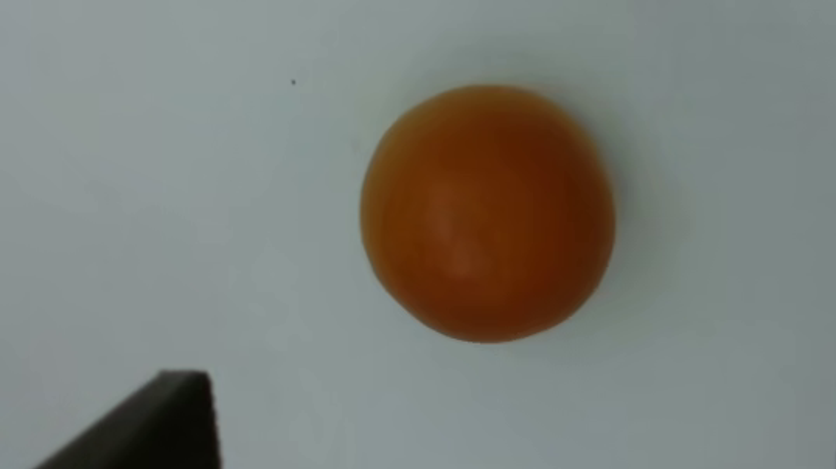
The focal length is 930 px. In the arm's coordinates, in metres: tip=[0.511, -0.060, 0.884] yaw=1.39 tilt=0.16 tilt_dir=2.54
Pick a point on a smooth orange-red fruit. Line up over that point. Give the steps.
Smooth orange-red fruit: pixel (488, 211)
Going straight down, the gripper lands at: (485, 193)
Gap right in the picture ≈ 0.001 m
Gap up in the picture ≈ -0.005 m
Picture right, in the arm's axes = (cos(yaw), sin(yaw)) = (cos(1.39), sin(1.39)) = (0.180, 0.984)
Picture up, in the arm's axes = (-sin(yaw), cos(yaw)) = (-0.984, 0.180)
Move = gap right * picture right + gap up * picture up = 0.001 * (0.180, 0.984) + (-0.005) * (-0.984, 0.180) = (0.005, 0.000) m
Target = tip + move = (0.511, -0.060) + (0.005, 0.000) = (0.516, -0.060) m
Distance to move = sqrt(0.005^2 + 0.000^2) = 0.005 m
Already lined up (within 0.02 m)? 0.005 < 0.02, so yes
